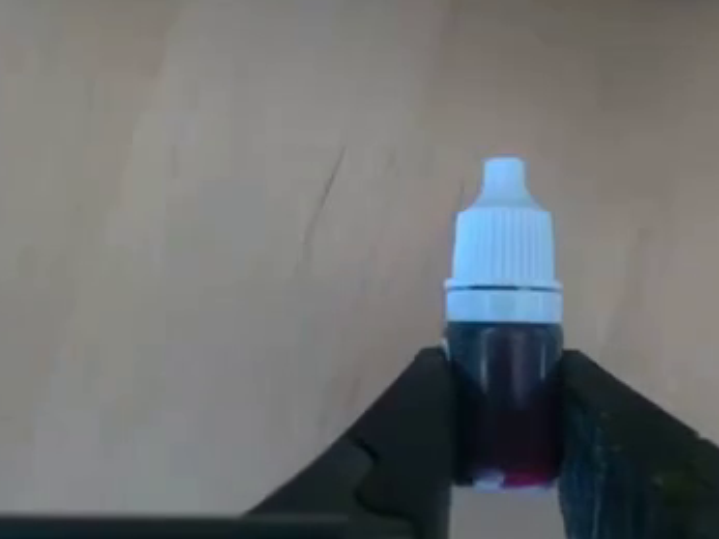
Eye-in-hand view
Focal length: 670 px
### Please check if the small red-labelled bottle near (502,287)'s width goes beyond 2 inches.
No

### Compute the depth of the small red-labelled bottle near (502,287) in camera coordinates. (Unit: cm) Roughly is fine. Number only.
10

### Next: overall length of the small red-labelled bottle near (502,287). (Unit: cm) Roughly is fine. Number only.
5

